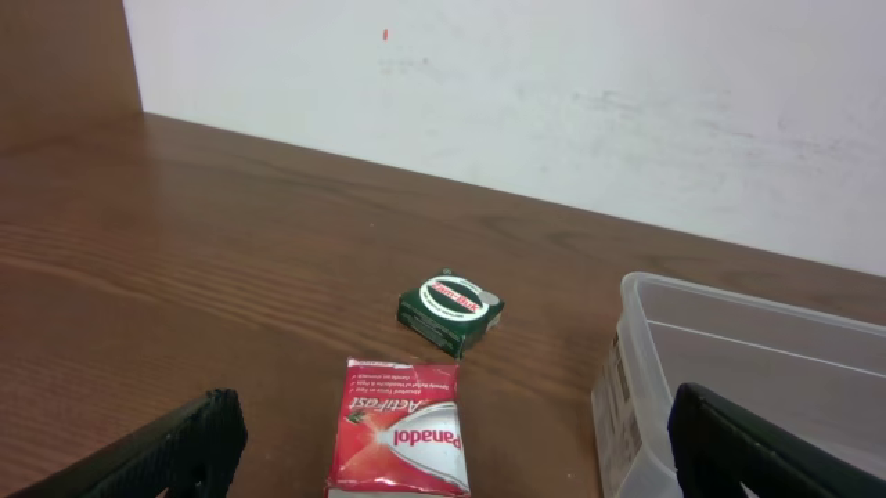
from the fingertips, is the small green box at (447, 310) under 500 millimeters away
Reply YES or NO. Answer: YES
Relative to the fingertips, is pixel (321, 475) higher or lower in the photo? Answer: lower
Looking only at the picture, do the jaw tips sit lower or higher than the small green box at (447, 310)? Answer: lower
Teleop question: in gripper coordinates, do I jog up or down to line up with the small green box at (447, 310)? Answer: down
